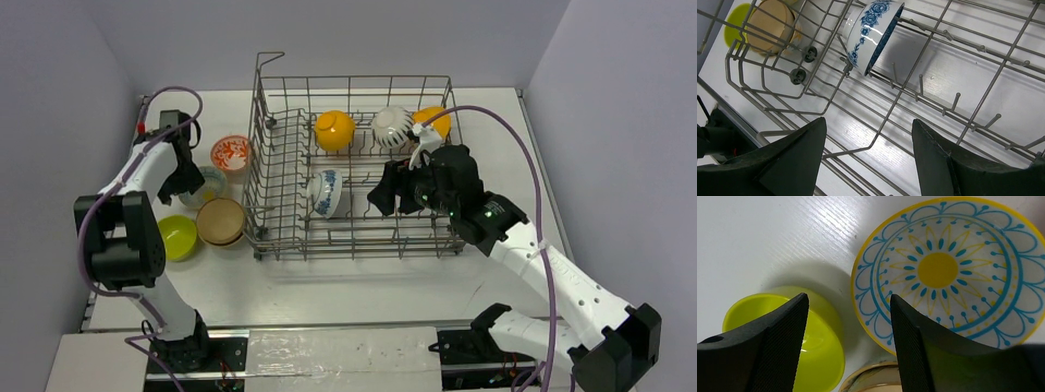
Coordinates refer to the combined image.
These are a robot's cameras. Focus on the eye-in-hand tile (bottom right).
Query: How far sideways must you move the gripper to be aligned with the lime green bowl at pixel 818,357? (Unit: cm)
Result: 3.4 cm left
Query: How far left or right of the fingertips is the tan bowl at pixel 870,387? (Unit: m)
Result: 0.016 m right
